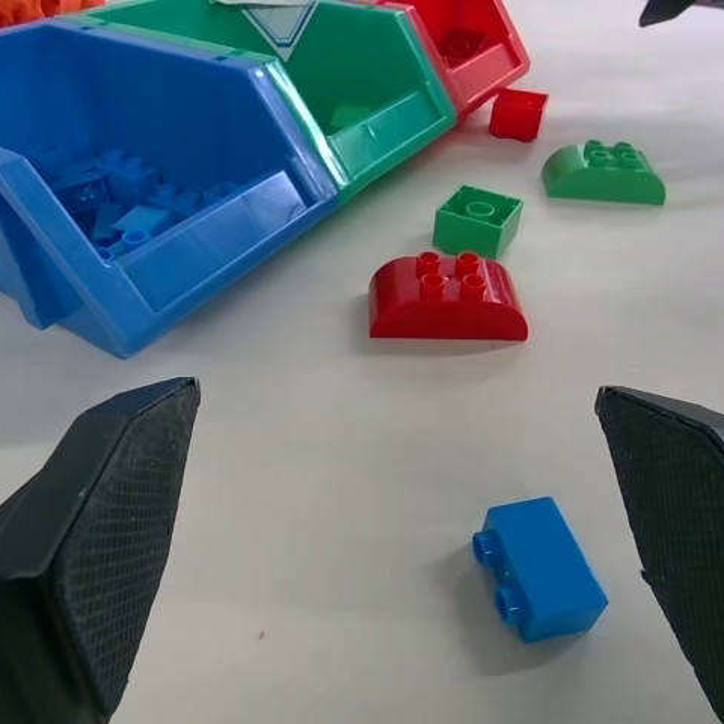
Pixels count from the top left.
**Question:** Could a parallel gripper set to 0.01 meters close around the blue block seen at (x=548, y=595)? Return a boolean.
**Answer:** false

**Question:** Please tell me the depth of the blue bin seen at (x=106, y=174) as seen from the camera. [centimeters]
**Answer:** 29.6 centimeters

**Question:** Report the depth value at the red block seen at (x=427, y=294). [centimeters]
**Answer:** 22.8 centimeters

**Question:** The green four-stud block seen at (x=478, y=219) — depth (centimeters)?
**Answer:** 27.5 centimeters

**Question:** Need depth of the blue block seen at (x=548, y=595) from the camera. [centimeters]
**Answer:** 14.3 centimeters

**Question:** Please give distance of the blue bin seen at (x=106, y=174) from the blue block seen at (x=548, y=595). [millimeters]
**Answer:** 276 millimeters

